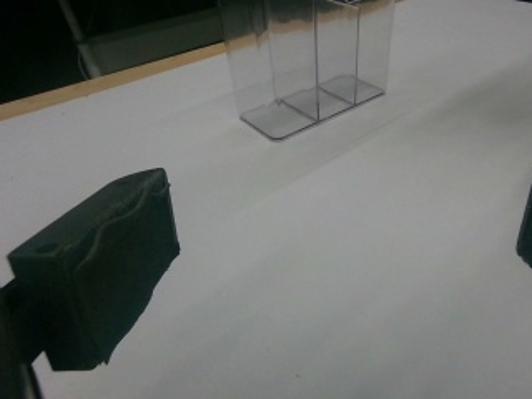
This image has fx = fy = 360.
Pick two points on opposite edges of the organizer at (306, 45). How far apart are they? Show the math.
Physical size ≈ 13.3 cm
Edges: (231, 69), (386, 69)
Size in pixels = 386 - 231 = 155 px
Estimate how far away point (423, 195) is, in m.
0.229
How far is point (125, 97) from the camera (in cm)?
35.5
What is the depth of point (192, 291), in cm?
17.9
